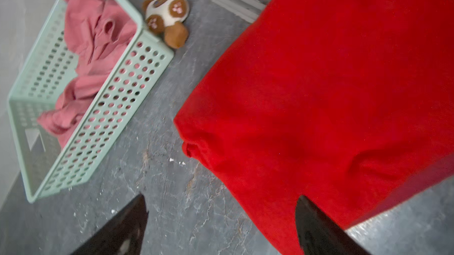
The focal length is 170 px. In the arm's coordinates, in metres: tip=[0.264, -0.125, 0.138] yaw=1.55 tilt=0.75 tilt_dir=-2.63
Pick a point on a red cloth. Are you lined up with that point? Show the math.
Red cloth: at (331, 103)
Where the gripper would land if lowered vertically: (258, 170)
Error right in the picture ≈ 0.070 m
Error up in the picture ≈ 0.061 m
Picture right, in the arm's axes = (cos(yaw), sin(yaw)) = (cos(1.55), sin(1.55)) = (0.021, 1.000)
Picture up, in the arm's axes = (-sin(yaw), cos(yaw)) = (-1.000, 0.021)
Move = error right · picture right + error up · picture up = 0.070 · (0.021, 1.000) + 0.061 · (-1.000, 0.021) = (-0.060, 0.071) m
Goal = tip + move = (0.264, -0.125) + (-0.060, 0.071) = (0.204, -0.054) m
Distance to move = √((-0.060)² + 0.071²) = 0.093 m
Lined up (within 0.02 m)? 0.093 ≥ 0.02, so no
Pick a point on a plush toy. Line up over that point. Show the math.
Plush toy: at (166, 10)
Where the gripper would land if lowered vertically: (258, 170)
Error right in the picture ≈ -0.136 m
Error up in the picture ≈ 0.216 m
Picture right, in the arm's axes = (cos(yaw), sin(yaw)) = (cos(1.55), sin(1.55)) = (0.021, 1.000)
Picture up, in the arm's axes = (-sin(yaw), cos(yaw)) = (-1.000, 0.021)
Move = error right · picture right + error up · picture up = -0.136 · (0.021, 1.000) + 0.216 · (-1.000, 0.021) = (-0.219, -0.131) m
Goal = tip + move = (0.264, -0.125) + (-0.219, -0.131) = (0.045, -0.256) m
Distance to move = √((-0.219)² + (-0.131)²) = 0.255 m
Lined up already (within 0.02 m)? 0.255 ≥ 0.02, so no
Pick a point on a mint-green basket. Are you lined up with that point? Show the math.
Mint-green basket: at (55, 169)
Where the gripper would land if lowered vertically: (258, 170)
Error right in the picture ≈ -0.316 m
Error up in the picture ≈ -0.014 m
Picture right, in the arm's axes = (cos(yaw), sin(yaw)) = (cos(1.55), sin(1.55)) = (0.021, 1.000)
Picture up, in the arm's axes = (-sin(yaw), cos(yaw)) = (-1.000, 0.021)
Move = error right · picture right + error up · picture up = -0.316 · (0.021, 1.000) + (-0.014) · (-1.000, 0.021) = (0.007, -0.316) m
Goal = tip + move = (0.264, -0.125) + (0.007, -0.316) = (0.271, -0.441) m
Distance to move = √(0.007² + (-0.316)²) = 0.316 m
Lined up (within 0.02 m)? 0.316 ≥ 0.02, so no
